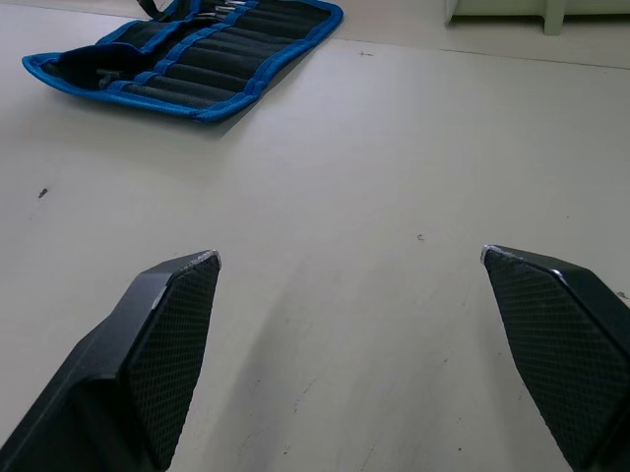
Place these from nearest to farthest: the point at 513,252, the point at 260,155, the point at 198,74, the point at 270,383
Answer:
the point at 513,252 → the point at 270,383 → the point at 260,155 → the point at 198,74

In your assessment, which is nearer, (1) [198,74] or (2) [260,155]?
(2) [260,155]

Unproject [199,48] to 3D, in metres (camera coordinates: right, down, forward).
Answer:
(-0.085, -0.135, 0.280)

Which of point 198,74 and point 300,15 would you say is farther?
point 300,15

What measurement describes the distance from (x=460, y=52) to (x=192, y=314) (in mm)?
257

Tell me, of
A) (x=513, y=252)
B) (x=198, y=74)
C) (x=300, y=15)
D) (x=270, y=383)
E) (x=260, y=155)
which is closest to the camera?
(x=513, y=252)

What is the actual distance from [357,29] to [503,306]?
0.270m

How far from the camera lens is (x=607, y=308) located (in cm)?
6.5

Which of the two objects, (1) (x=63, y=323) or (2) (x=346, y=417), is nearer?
(2) (x=346, y=417)

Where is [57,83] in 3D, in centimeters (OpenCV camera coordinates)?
(-16.7, -9.8, 24.8)

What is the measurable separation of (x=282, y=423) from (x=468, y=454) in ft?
0.164

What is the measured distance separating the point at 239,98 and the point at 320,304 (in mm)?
156

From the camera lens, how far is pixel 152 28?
1.010ft

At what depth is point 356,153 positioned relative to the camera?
19.0 centimetres

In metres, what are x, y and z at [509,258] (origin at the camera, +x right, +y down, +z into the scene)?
(0.046, 0.006, 0.090)

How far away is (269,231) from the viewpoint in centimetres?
15.8

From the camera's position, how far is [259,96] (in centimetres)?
23.9

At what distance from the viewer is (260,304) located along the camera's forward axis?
0.135 meters

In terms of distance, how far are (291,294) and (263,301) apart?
0.010 metres

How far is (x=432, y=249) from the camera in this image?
145 mm

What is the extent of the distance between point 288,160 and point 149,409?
145 millimetres

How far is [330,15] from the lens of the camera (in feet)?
1.050

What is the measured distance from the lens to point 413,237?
150 mm
